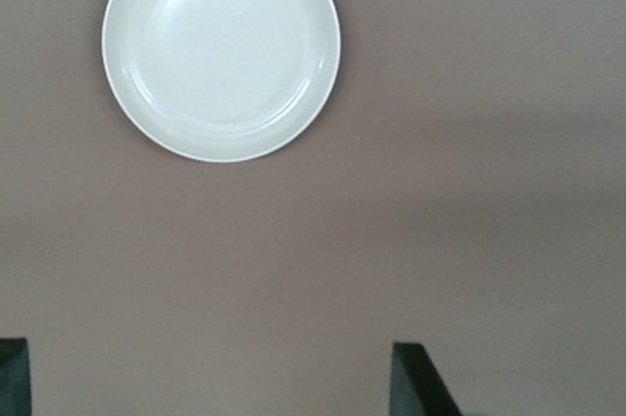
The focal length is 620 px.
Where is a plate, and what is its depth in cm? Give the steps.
Position in the image: (223, 34)
Edges: (102, 42), (339, 42)
Size in the image = 339 - 102 = 237 px
Physical size ≈ 19.8 cm
Distance from the camera = focal length * physical size / size in the image = 620 * 19.8 / 237 = 51.8 cm
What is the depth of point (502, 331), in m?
0.595
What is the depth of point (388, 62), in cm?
53.8
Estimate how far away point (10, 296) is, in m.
0.591
